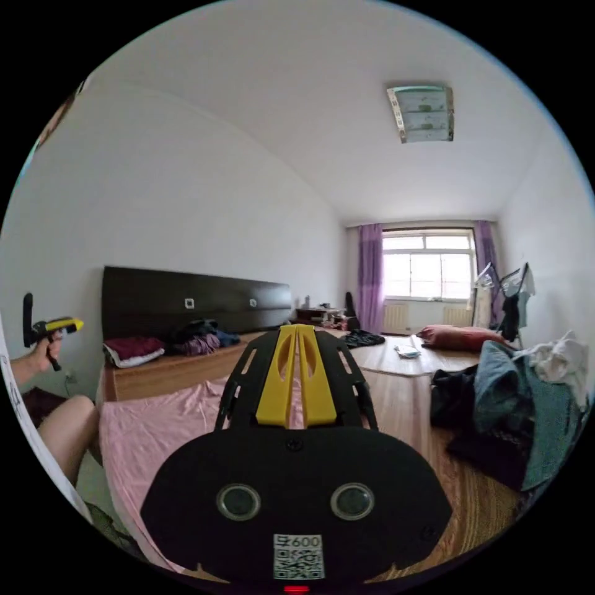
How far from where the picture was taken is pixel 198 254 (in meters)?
2.227

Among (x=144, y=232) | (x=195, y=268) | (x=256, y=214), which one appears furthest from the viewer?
(x=256, y=214)

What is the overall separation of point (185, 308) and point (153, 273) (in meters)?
0.653

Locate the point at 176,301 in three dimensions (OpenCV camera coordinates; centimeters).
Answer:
(-157.9, -7.5, 203.8)

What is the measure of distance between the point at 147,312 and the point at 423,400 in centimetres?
294.3

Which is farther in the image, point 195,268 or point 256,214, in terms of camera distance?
point 256,214

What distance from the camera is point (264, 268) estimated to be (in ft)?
10.561

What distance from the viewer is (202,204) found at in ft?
7.091

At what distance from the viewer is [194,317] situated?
225.0 cm

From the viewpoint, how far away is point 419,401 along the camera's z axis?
935mm

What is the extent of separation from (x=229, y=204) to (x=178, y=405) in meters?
2.866

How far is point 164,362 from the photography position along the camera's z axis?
4.627ft

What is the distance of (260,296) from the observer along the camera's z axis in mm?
3203

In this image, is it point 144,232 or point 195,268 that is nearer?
point 144,232

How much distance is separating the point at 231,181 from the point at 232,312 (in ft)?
7.429

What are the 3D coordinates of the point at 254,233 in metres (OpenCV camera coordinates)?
(-0.718, -1.321, 2.967)

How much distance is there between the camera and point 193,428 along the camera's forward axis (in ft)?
2.263

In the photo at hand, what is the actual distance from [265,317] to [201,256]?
5.352 ft

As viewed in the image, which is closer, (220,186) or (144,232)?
(144,232)

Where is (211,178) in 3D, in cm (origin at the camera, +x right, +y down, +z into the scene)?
(-133.8, -205.8, 218.4)

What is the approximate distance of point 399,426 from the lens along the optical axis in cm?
75.8

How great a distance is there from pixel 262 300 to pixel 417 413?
2.904 meters

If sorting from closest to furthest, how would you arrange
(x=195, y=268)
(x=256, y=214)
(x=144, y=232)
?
(x=144, y=232) → (x=195, y=268) → (x=256, y=214)
